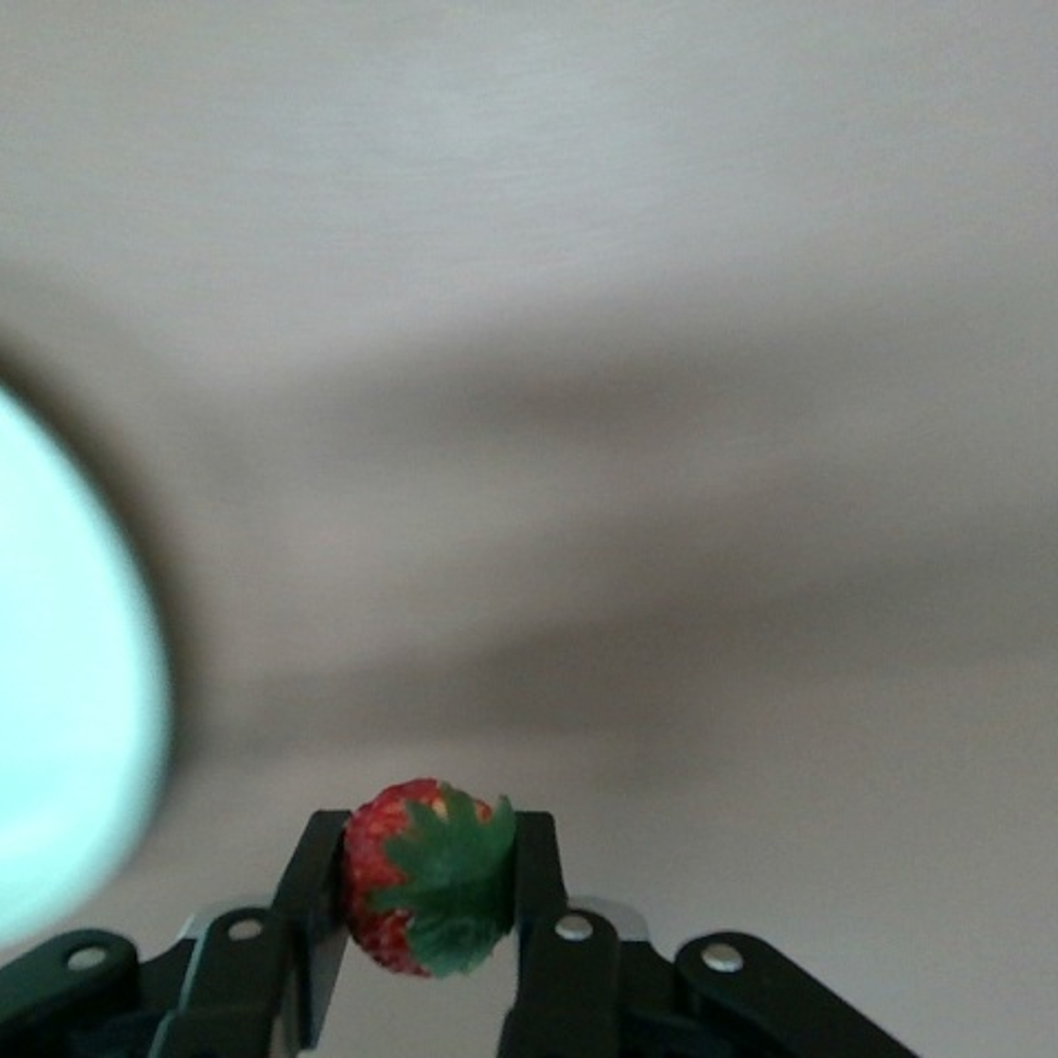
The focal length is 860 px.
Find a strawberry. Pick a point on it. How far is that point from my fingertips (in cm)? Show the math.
Where the fingertips would meet: at (429, 861), depth ≈ 16.4 cm
Strawberry: at (424, 873), depth ≈ 13.6 cm
Ahead = object depth - fingertip depth = 13.6 - 16.4 = -2.8 cm
Right of the fingertips ≈ 0.1 cm
Down from the fingertips ≈ -0.9 cm
Distance = √(ahead² + right² + down²) = √((-2.8)² + 0.1² + (-0.9)²) = 2.9 cm
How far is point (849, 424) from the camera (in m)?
0.210
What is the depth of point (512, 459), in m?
0.219
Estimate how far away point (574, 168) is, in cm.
19.7
